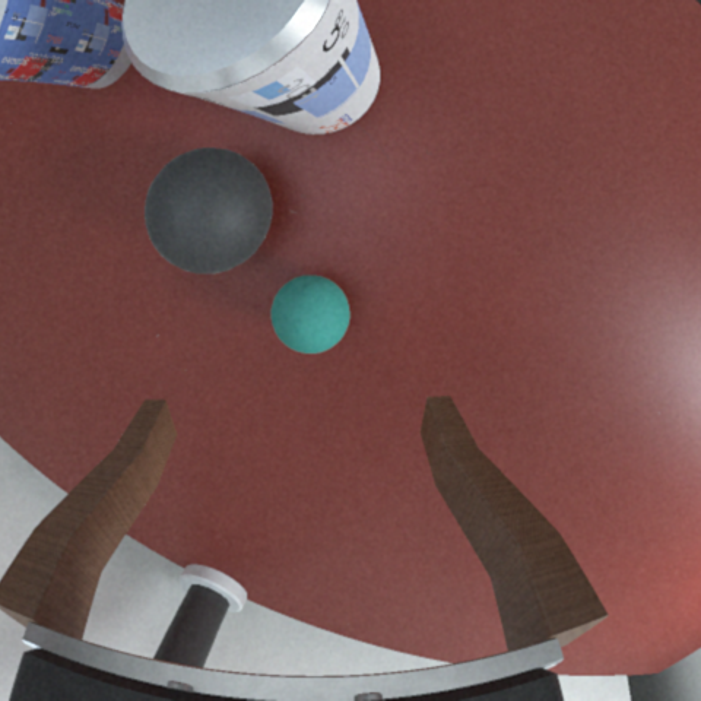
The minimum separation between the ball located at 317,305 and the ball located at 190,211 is 23 millimetres.
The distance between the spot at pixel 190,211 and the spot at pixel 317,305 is 76 millimetres.
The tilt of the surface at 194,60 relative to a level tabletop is 0°.
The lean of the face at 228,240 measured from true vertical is 40°.
